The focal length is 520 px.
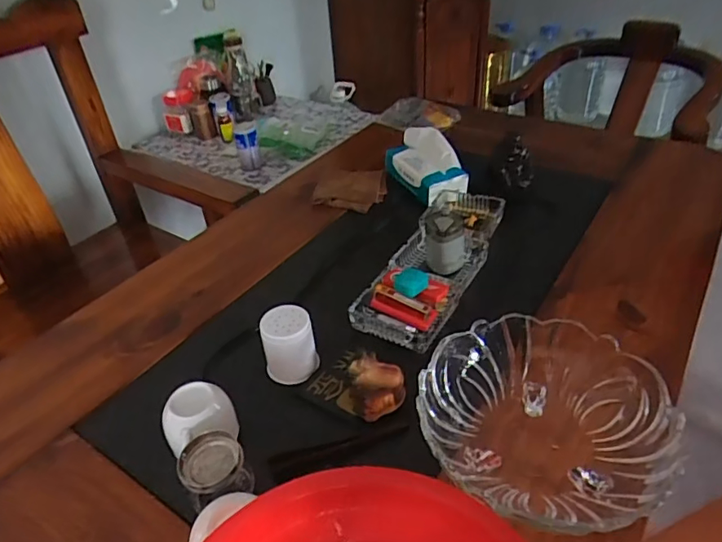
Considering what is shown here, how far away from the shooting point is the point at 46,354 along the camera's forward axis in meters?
0.732

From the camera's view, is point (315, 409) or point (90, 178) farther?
point (90, 178)

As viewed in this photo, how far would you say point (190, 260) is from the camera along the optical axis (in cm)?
86.3

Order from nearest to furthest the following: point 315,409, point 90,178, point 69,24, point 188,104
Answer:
point 315,409
point 69,24
point 90,178
point 188,104

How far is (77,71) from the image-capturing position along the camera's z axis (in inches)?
51.38

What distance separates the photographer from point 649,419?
1.656ft

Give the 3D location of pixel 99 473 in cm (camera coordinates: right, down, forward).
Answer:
(-28.6, 22.0, 56.9)

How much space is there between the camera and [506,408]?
0.575m

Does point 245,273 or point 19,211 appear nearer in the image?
point 245,273

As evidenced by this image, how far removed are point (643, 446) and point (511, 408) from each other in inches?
5.13

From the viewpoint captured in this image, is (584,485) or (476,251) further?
(476,251)

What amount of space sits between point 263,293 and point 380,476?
42.0cm

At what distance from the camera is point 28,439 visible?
618mm

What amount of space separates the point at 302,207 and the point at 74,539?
0.624 m

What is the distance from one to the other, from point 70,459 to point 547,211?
2.705 ft

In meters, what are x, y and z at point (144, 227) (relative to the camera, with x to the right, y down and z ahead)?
(-0.628, -0.127, 1.515)

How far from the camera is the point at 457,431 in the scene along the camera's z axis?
21.08 inches

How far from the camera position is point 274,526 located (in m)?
0.438

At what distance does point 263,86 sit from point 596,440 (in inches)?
62.11

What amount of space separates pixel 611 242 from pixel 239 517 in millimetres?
714

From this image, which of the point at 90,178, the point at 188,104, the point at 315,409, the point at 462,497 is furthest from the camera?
the point at 188,104

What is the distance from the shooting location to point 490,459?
1.708 ft

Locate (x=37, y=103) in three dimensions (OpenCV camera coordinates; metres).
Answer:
(-0.842, -0.436, 1.357)
